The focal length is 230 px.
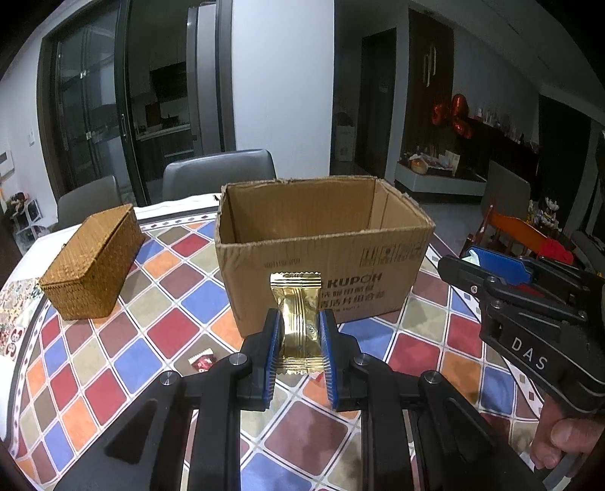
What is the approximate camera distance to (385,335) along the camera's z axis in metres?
0.285

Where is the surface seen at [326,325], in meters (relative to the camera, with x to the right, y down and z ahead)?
(0.012, 0.030, 0.100)

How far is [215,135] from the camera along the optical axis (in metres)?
1.262

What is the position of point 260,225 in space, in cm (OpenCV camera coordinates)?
(-5.8, -4.6, 34.2)

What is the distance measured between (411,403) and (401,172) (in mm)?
2587

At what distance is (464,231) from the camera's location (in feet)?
6.149

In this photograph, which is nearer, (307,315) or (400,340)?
(307,315)

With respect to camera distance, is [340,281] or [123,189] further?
[123,189]

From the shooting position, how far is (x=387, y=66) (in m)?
1.959

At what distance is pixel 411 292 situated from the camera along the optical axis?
34.5 cm

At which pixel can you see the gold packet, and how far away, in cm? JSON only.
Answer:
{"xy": [299, 321], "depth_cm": 11.7}

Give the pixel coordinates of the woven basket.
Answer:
[95,264]

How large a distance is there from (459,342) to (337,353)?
0.977 feet

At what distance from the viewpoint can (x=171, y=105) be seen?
2.541 metres

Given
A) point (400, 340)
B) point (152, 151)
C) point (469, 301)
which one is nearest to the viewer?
point (400, 340)

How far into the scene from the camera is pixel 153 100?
7.813 feet

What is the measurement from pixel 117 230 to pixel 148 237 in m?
0.133

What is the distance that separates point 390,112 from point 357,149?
1.108 metres

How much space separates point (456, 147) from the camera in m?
2.053

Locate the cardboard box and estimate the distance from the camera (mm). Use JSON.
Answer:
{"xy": [325, 261], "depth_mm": 217}
